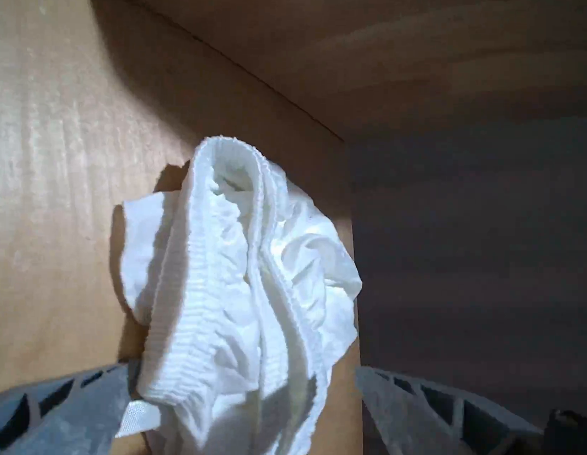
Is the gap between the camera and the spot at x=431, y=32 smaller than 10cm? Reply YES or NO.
NO

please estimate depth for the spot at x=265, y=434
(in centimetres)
Somewhere near 10.6cm.

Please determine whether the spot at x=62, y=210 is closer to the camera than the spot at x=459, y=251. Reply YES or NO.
YES

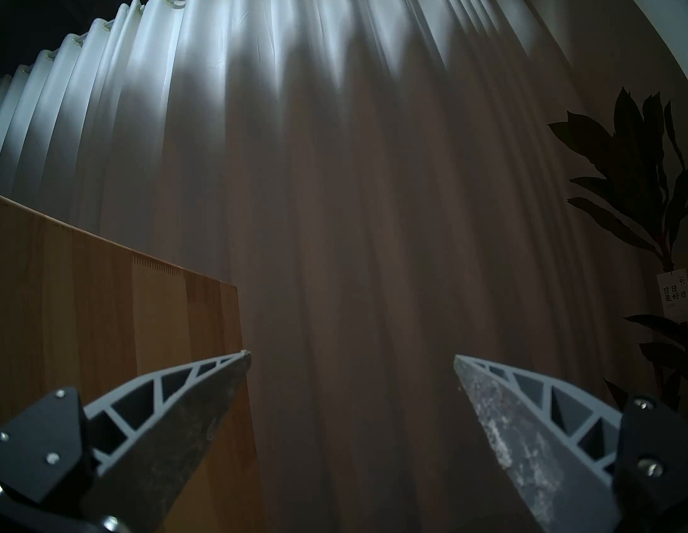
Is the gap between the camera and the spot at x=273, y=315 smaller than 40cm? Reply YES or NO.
NO

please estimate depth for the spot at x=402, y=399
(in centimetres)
Somewhere near 78.4cm.

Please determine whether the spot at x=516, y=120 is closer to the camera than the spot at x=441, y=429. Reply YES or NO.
NO

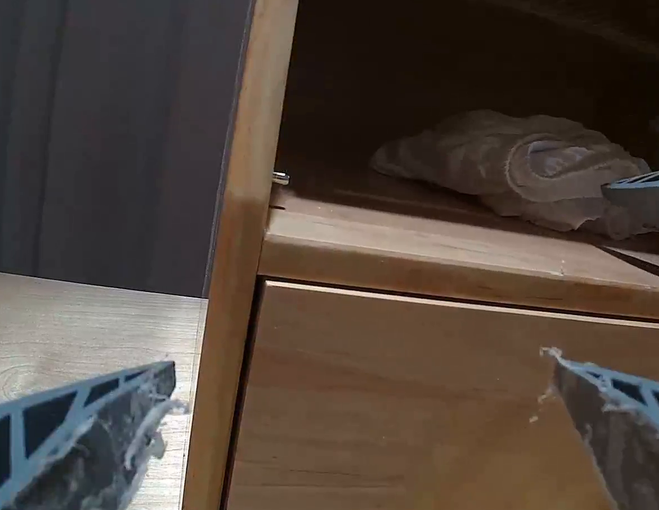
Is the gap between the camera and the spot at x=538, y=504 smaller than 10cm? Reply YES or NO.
NO

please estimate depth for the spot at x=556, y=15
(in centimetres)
Somewhere near 39.3cm.

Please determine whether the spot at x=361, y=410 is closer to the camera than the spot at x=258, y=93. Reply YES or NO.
NO

